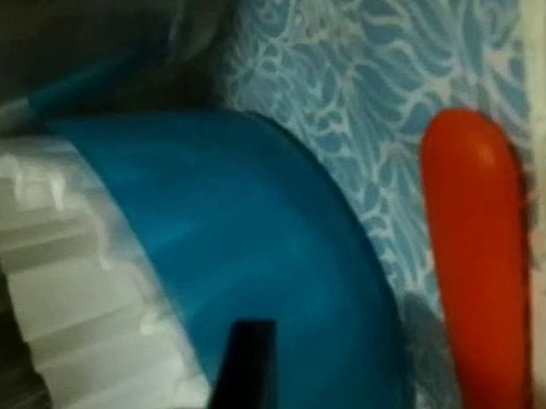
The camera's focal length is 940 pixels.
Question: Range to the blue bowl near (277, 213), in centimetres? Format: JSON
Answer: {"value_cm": 19.5}

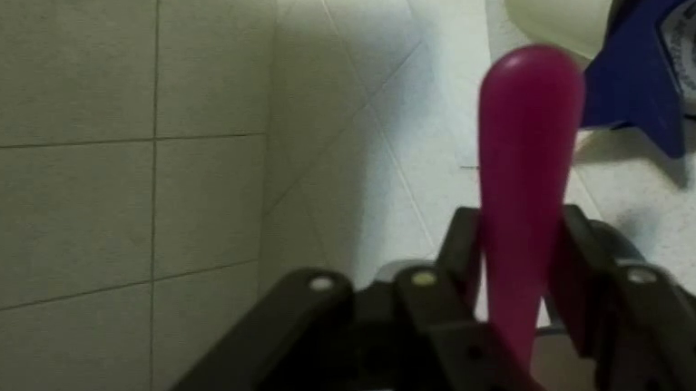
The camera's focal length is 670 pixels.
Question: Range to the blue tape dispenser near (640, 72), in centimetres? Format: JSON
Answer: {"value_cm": 23.0}

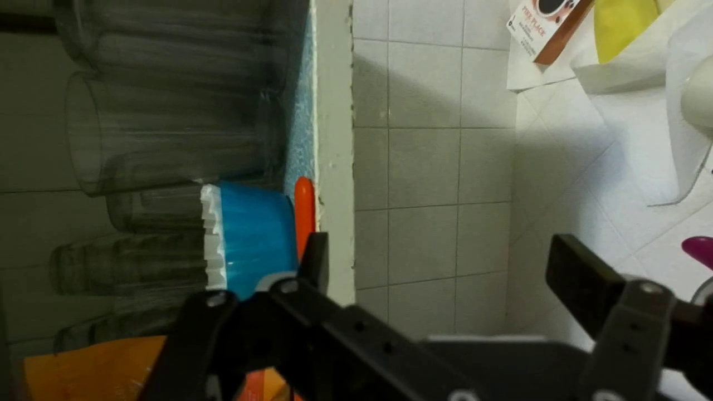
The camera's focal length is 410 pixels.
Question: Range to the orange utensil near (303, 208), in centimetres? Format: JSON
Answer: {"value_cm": 22.7}

